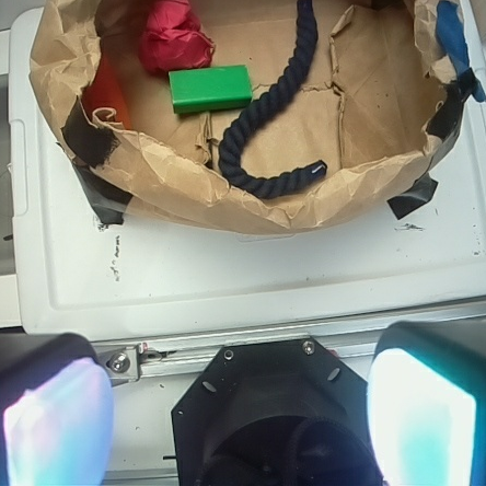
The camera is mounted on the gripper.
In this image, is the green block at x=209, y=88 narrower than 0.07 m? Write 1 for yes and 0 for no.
1
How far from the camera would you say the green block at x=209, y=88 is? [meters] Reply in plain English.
The green block at x=209, y=88 is at a depth of 0.27 m.
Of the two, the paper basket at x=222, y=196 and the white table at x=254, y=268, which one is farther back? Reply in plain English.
Out of the paper basket at x=222, y=196 and the white table at x=254, y=268, the one further from the camera is the white table.
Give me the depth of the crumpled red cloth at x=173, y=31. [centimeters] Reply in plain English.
In this image, the depth of the crumpled red cloth at x=173, y=31 is roughly 25 cm.
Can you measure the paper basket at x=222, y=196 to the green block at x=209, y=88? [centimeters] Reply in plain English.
The Euclidean distance from the paper basket at x=222, y=196 to the green block at x=209, y=88 measures 15 cm.
